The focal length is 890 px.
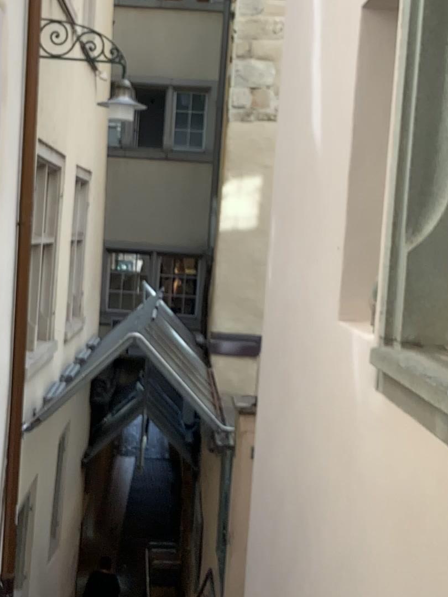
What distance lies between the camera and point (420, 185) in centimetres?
270

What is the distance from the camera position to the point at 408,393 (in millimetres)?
2353

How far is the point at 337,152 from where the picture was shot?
3599mm

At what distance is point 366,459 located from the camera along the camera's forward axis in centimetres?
282

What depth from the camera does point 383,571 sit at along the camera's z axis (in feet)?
8.47

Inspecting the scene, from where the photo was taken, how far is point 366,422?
2.84m

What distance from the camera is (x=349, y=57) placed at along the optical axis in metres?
3.44

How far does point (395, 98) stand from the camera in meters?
3.05

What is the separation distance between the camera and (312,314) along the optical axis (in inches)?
159
